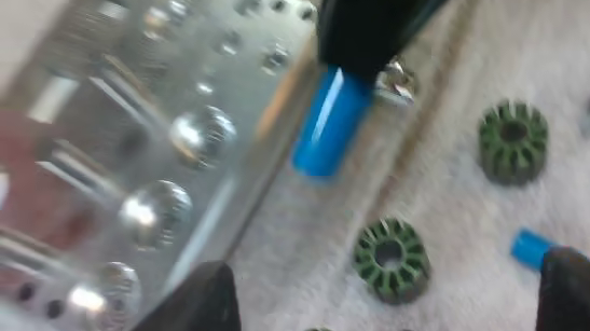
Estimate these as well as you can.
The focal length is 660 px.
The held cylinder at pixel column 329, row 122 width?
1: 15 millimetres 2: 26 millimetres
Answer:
1
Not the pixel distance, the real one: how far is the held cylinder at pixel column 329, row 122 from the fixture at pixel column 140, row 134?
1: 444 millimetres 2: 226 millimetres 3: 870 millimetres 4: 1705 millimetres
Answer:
2
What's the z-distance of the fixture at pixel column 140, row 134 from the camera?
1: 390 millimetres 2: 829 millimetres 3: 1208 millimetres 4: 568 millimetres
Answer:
1
